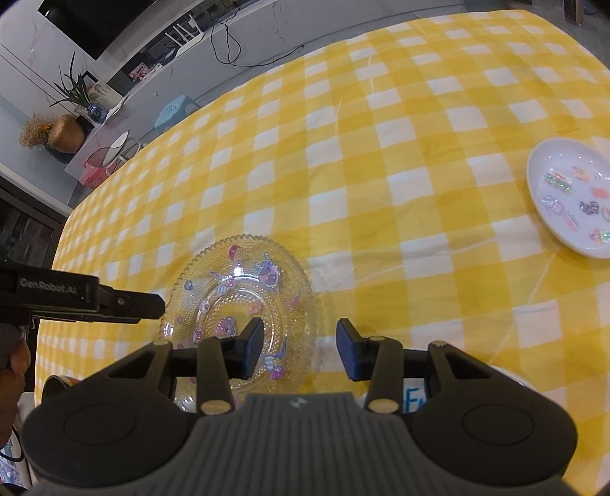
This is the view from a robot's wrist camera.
Is the surface at (211, 70) nearer to the camera than the surface at (221, 264), or the other way round?
A) the surface at (221, 264) B) the surface at (211, 70)
Answer: A
Along the viewing direction, how far away is the surface at (429, 162)?
A) 38.6 centimeters B) 18.0 centimeters
Answer: B
Could you estimate how far the surface at (129, 254) is from the camera?
A) 31.8 centimeters B) 70.0 centimeters
Answer: A
Depth reading at the surface at (303, 324)?
A) 17.3 centimeters B) 75.0 centimeters C) 36.0 centimeters D) 8.3 centimeters
Answer: A
